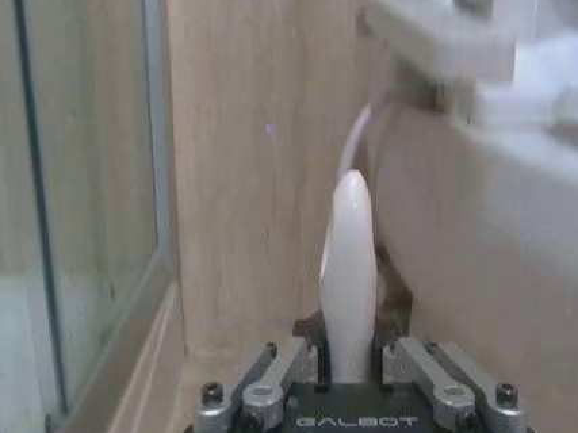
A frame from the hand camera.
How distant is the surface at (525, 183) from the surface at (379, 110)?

Roughly 26.4 centimetres in a straight line.

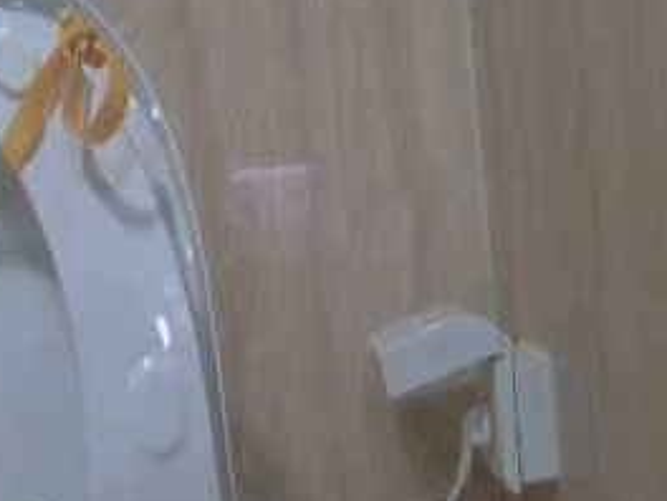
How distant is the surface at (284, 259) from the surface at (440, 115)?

Roughly 20.6 centimetres in a straight line.

